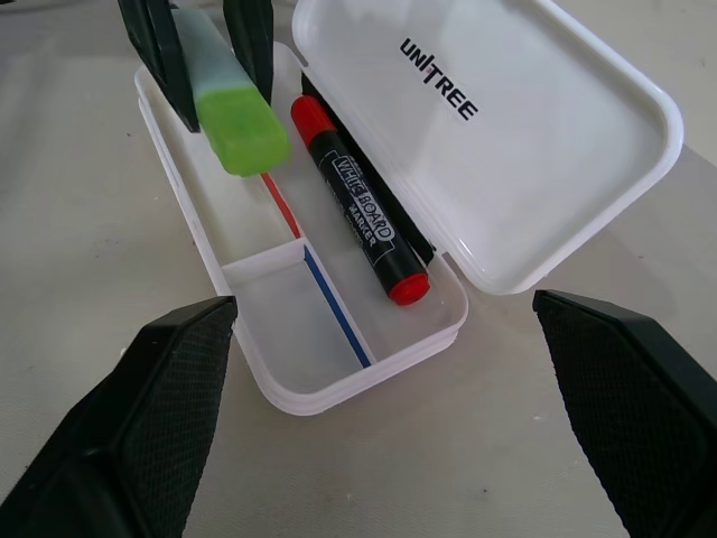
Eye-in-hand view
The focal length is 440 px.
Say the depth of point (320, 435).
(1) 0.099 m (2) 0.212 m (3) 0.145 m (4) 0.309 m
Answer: (3) 0.145 m
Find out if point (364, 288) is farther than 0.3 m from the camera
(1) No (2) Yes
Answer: (1) No
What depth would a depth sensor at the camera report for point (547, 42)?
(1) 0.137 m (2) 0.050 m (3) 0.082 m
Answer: (1) 0.137 m
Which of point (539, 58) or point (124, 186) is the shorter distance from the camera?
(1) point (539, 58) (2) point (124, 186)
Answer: (1) point (539, 58)
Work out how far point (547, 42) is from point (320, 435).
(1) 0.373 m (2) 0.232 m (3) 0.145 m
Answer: (3) 0.145 m
